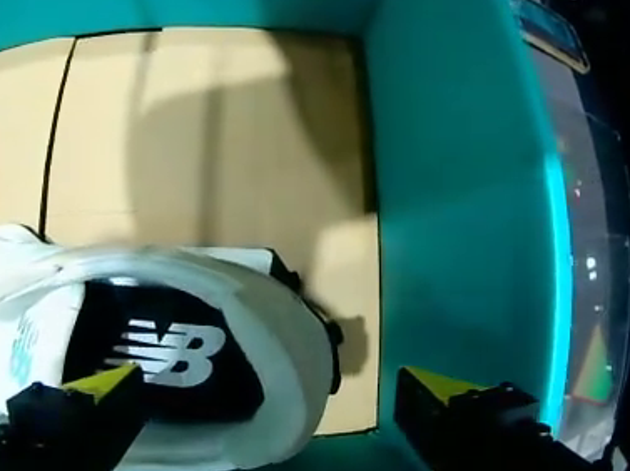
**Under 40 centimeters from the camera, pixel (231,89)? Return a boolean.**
true

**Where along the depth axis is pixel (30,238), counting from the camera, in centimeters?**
16.1

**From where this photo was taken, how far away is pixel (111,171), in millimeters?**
187

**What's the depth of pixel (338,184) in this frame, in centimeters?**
21.8

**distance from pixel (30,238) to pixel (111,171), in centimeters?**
6.6

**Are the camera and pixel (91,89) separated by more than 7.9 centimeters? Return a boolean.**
true

